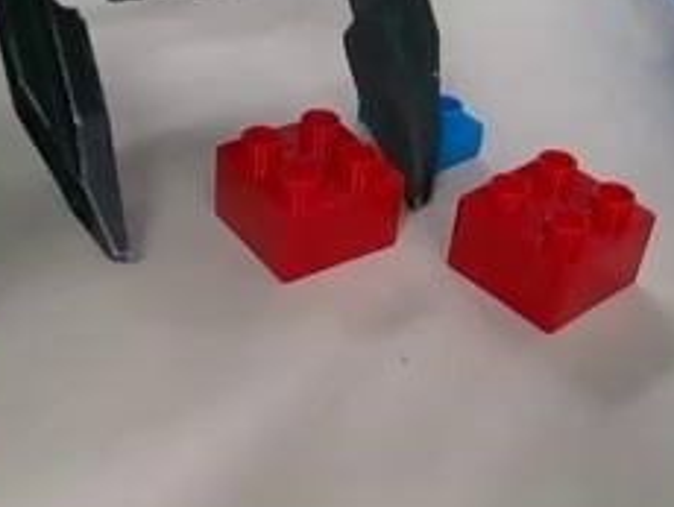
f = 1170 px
Query: Could you tell me the width of the red block located at [552, 241]? In millimeters, please.
Result: 38
Query: What's the camera depth reading for the red block located at [552, 241]? In millimeters, please.
Result: 236
